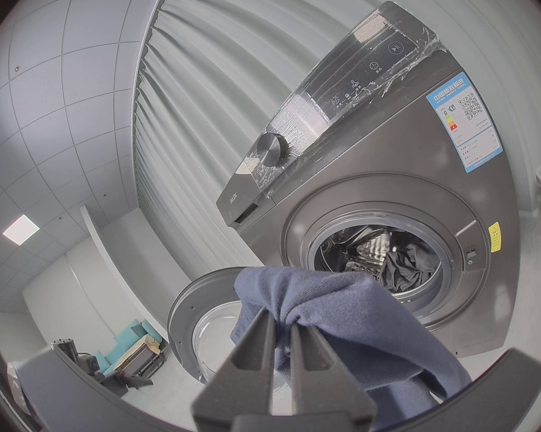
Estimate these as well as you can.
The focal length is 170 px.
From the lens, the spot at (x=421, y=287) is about 30 centimetres away.
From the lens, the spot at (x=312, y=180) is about 27 centimetres away.
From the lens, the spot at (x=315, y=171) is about 26 centimetres away.
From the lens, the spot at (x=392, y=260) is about 40 centimetres away.
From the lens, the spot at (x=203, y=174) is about 129 centimetres away.
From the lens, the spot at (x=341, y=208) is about 28 centimetres away.
